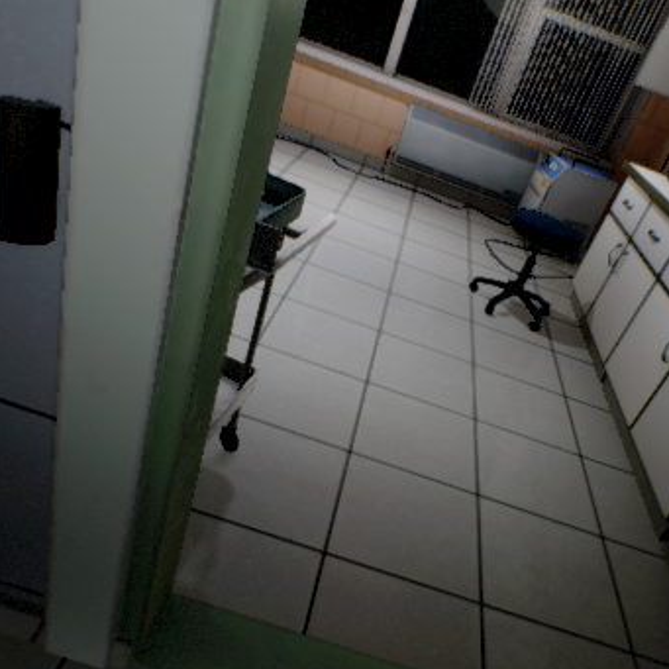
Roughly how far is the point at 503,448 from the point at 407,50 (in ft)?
13.4

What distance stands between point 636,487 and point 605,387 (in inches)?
31.8

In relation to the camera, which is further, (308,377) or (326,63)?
(326,63)

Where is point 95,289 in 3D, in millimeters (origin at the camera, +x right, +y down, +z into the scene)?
(-339, -59, 930)

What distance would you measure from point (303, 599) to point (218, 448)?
24.5 inches

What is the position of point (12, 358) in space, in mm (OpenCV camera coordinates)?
(-517, 44, 1052)

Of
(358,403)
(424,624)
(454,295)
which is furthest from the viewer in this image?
(454,295)

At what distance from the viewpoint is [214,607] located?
1537mm

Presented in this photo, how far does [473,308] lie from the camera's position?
3.74 m

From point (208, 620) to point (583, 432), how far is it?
203cm

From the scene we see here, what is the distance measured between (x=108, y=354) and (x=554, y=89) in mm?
5078

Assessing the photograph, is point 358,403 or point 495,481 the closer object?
point 495,481

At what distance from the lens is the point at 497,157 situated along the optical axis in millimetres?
5424

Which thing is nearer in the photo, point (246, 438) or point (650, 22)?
point (246, 438)

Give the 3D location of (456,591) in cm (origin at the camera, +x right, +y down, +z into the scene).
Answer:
(37, 79, 182)

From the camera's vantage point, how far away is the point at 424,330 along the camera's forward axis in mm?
3295

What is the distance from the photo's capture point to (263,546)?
178 cm

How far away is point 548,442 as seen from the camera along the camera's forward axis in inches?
106

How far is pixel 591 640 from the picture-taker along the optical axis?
1796 millimetres

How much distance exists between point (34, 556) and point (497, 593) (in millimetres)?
1309

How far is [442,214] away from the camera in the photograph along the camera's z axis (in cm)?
524

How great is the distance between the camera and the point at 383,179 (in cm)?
553

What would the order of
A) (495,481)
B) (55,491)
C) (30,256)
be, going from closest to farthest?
(30,256), (55,491), (495,481)
